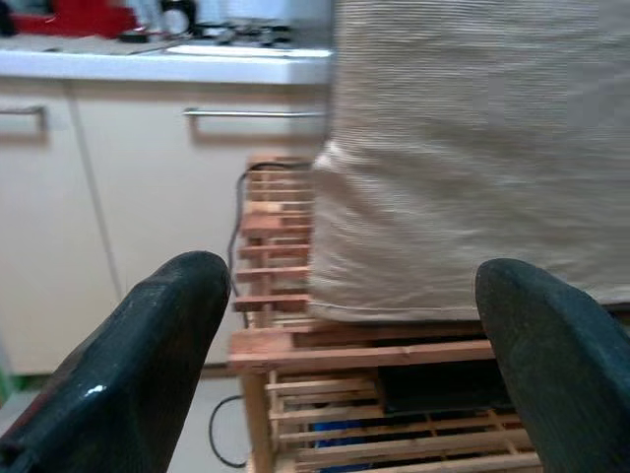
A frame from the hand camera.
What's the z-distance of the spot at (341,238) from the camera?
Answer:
About 0.290 metres.
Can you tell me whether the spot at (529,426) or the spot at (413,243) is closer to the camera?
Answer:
The spot at (529,426).
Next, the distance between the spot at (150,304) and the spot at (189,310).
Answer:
About 0.009 metres.
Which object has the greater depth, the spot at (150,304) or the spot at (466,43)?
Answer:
The spot at (466,43).
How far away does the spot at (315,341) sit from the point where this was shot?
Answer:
About 0.333 metres.
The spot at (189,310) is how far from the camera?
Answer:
About 0.076 metres.
